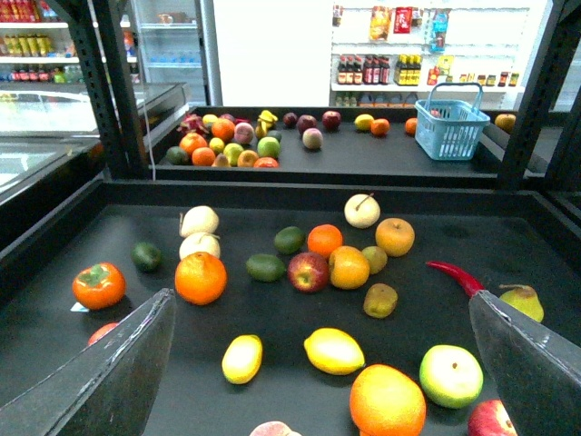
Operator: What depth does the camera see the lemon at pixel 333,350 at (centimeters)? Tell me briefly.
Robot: Around 54.9 cm.
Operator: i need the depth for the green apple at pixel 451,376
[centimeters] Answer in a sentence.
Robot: That's 49.3 cm.
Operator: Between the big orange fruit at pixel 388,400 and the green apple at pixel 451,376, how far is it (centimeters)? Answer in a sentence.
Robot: That's roughly 11.1 cm.
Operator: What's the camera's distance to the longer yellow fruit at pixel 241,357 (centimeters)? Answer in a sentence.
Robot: It's roughly 54.2 cm from the lens.
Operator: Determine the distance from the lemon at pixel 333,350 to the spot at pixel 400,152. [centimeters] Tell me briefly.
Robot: Approximately 106.1 cm.
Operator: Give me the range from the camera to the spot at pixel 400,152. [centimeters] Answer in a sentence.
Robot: That's 142.4 cm.
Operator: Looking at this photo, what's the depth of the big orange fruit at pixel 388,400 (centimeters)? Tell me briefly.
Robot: Depth: 44.6 cm.
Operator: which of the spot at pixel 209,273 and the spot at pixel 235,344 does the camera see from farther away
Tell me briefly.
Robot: Farther: the spot at pixel 209,273
